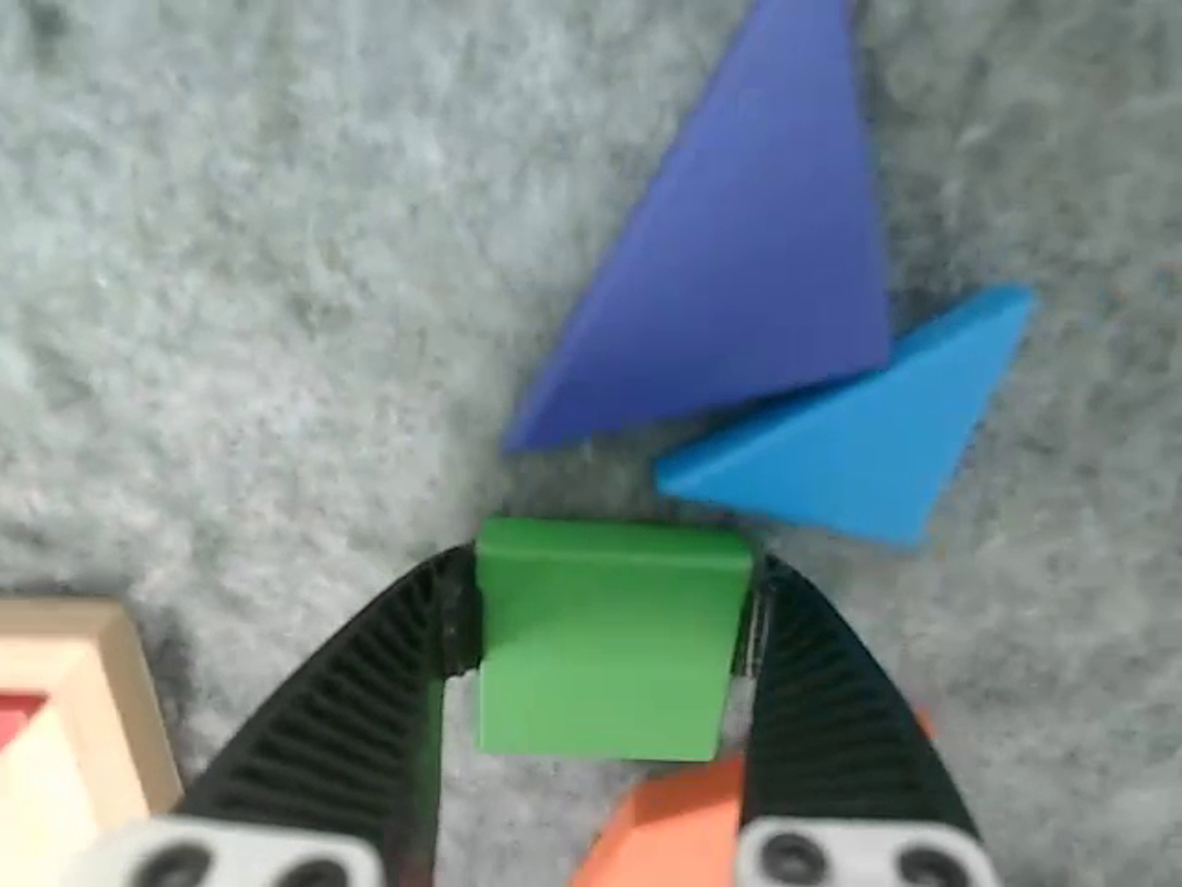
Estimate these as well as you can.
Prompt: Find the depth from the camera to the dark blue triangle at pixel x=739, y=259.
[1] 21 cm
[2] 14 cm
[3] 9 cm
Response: 3

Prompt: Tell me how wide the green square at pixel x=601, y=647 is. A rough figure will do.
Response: 4 cm.

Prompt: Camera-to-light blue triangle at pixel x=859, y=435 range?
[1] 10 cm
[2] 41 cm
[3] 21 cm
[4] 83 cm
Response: 1

